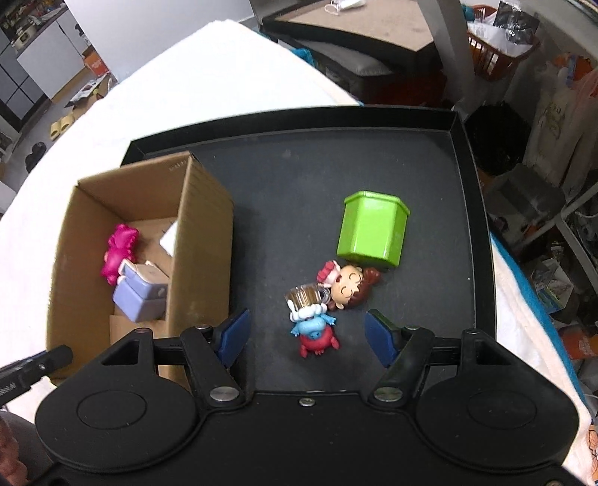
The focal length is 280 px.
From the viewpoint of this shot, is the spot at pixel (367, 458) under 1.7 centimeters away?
no
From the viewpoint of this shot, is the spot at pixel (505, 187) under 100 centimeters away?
yes
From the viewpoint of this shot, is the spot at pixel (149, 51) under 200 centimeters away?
yes
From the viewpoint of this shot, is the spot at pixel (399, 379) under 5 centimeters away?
no
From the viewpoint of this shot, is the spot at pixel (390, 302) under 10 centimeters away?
no
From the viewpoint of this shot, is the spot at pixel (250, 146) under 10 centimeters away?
no
